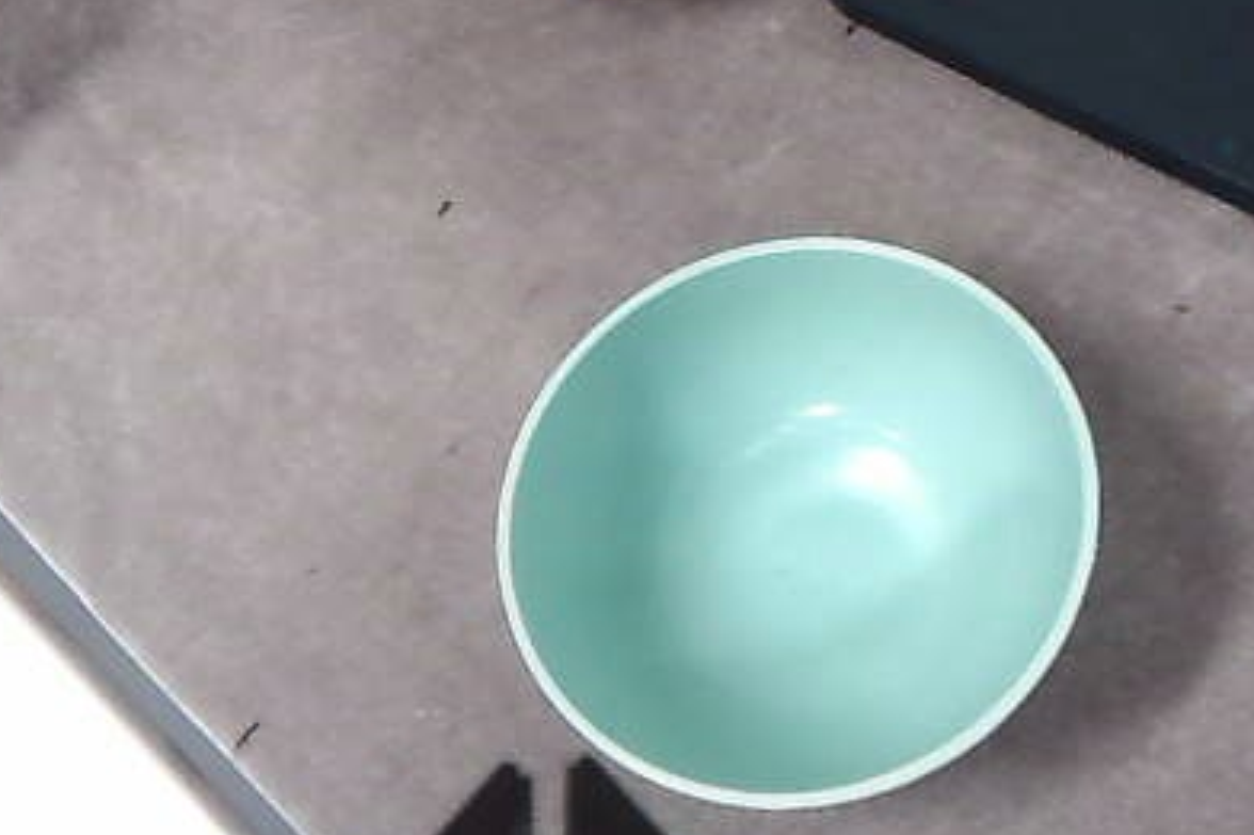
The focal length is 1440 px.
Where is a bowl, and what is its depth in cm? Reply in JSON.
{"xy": [794, 539], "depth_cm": 34.1}
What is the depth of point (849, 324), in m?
0.322
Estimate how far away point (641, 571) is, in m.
0.340
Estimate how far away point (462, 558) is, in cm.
37.3
